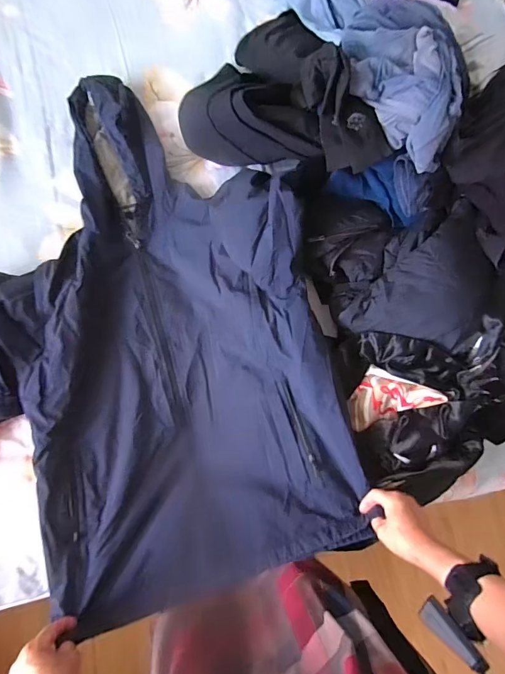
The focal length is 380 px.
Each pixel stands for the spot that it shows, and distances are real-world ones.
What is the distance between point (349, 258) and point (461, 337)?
0.227 metres

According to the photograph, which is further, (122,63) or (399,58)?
(122,63)

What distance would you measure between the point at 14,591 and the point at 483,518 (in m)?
1.225

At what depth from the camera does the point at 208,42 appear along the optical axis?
2.487ft

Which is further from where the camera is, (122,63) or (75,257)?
(122,63)

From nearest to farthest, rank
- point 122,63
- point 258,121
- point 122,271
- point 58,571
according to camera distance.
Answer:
1. point 58,571
2. point 258,121
3. point 122,271
4. point 122,63

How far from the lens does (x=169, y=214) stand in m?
0.690

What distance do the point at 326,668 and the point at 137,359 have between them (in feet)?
1.638

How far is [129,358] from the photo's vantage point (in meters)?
0.648

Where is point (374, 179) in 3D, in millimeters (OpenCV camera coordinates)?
(212, -274, 650)

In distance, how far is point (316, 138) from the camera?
60.9cm

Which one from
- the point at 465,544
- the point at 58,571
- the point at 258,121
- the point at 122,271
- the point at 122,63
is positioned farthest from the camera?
the point at 465,544

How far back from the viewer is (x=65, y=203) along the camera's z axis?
711 mm

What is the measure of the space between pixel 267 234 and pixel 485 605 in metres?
0.535

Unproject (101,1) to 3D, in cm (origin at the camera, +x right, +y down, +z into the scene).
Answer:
(-30.3, -67.5, 75.8)

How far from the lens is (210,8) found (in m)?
0.760

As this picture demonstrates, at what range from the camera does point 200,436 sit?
0.644 m

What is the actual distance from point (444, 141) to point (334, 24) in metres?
0.308

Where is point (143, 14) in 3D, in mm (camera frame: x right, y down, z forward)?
(-219, -650, 760)

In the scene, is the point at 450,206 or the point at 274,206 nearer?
the point at 274,206

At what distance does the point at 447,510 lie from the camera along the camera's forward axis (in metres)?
1.181

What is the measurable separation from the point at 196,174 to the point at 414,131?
0.385 meters

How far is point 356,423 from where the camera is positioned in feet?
2.132
